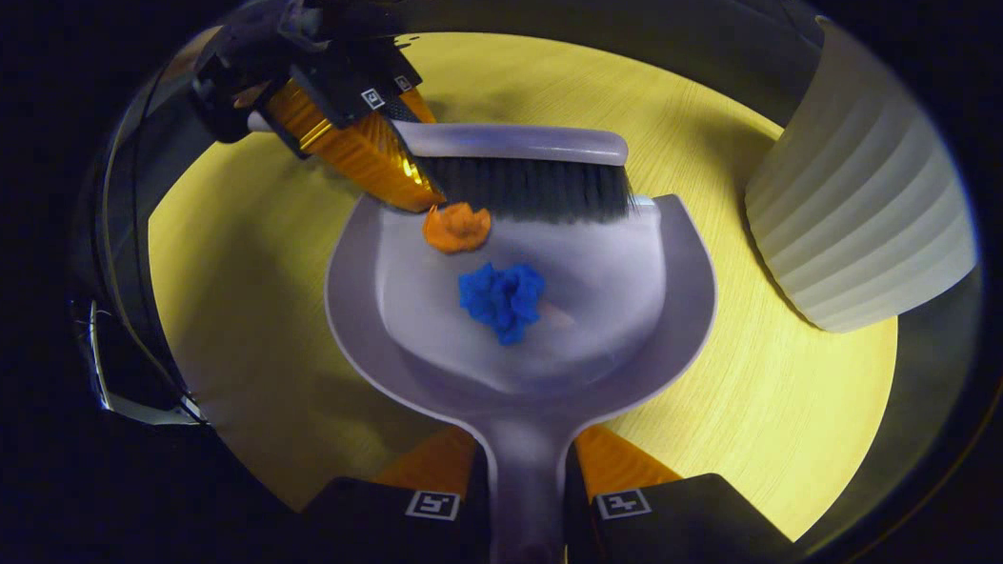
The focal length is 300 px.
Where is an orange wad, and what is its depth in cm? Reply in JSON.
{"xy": [457, 228], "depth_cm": 16.3}
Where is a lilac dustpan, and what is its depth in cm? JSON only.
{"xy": [579, 316], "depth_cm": 15.9}
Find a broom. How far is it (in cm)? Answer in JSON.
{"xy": [522, 163], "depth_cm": 15.6}
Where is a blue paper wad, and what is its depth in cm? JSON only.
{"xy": [503, 299], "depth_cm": 15.7}
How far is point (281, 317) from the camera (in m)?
0.171
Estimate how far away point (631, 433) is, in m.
0.137
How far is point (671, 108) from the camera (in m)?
0.249
